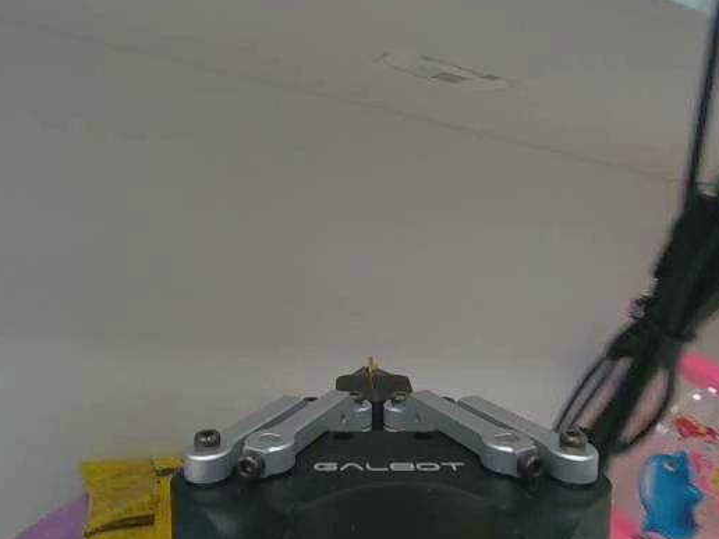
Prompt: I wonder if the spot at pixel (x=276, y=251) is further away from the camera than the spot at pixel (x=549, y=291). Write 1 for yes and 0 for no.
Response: 0

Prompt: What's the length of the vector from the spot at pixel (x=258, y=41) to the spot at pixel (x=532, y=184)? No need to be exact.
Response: 27 cm

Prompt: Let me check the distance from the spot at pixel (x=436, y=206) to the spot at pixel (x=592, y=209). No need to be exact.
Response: 16 cm

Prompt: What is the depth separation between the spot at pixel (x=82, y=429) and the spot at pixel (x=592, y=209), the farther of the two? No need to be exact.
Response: 15 cm

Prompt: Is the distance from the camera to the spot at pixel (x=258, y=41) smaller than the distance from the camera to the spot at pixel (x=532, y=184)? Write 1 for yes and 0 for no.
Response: 1

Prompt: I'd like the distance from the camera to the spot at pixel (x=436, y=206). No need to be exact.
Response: 43 cm

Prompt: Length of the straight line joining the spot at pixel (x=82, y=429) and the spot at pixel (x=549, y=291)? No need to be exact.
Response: 38 cm

